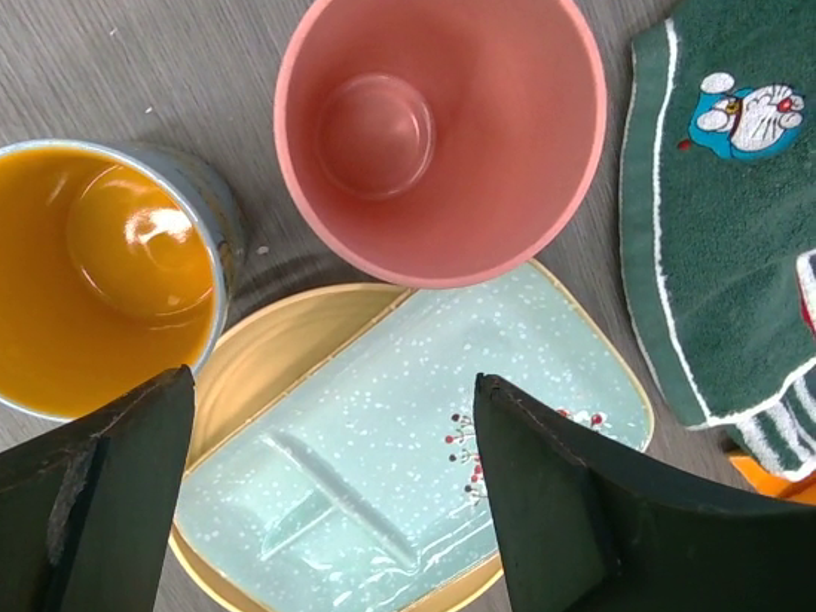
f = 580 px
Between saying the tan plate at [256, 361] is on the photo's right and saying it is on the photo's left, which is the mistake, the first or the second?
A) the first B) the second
A
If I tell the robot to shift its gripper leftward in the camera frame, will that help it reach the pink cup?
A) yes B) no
B
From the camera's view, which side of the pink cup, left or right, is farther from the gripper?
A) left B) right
B
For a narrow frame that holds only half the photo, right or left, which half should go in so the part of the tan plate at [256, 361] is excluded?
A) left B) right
B
